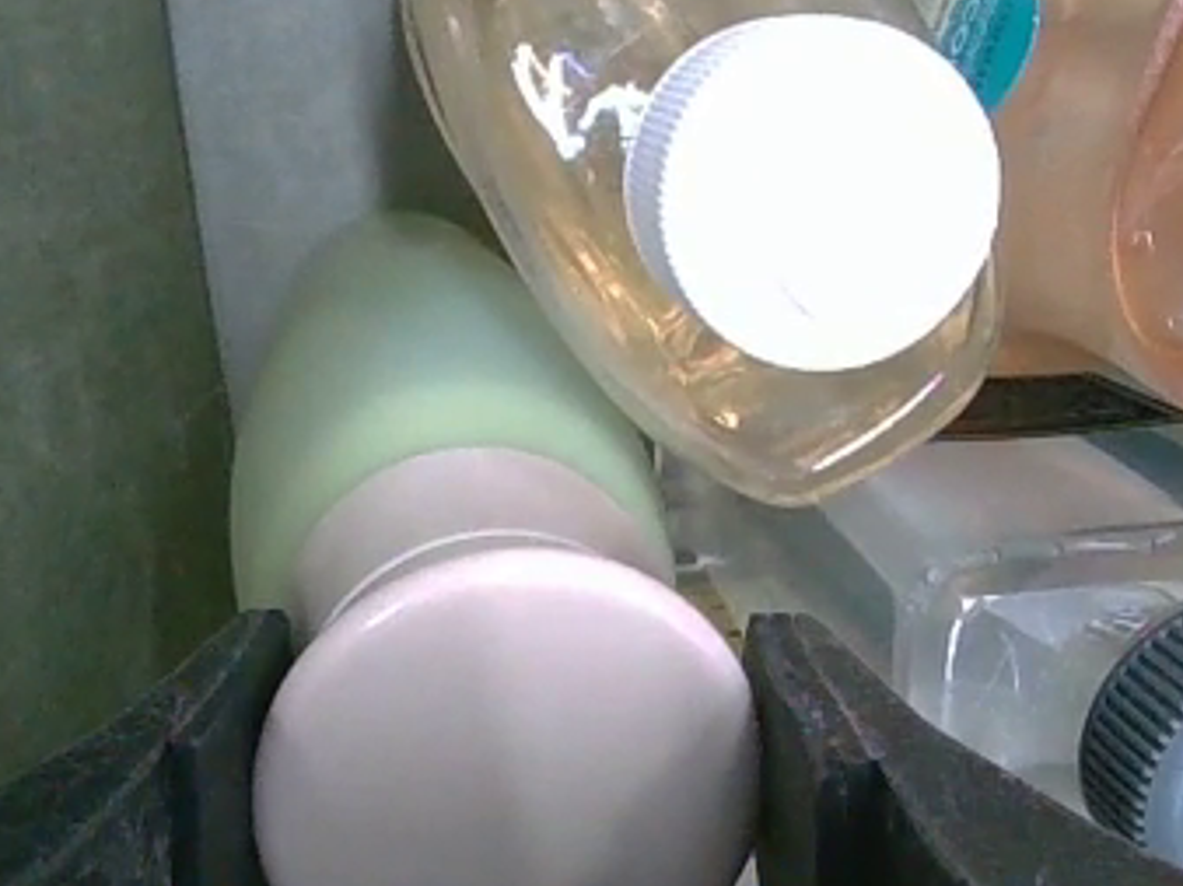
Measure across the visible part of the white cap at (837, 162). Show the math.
Real span ≈ 2.9 cm
Endpoints: (693, 307), (941, 59)
Apparent span = √((941 - 693)² + (307 - 59)²) = 351 px
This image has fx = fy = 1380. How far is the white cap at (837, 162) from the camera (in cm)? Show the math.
Depth = focal length × real span / apparent span = 1380 × 2.9 / 351 = 11.4 cm
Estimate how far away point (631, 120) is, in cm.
13.8
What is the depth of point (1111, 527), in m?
0.158
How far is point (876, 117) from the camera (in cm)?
11.3
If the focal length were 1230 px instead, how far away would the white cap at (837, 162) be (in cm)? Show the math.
Depth = focal length × real span / apparent span = 1230 × 2.9 / 351 = 10.2 cm
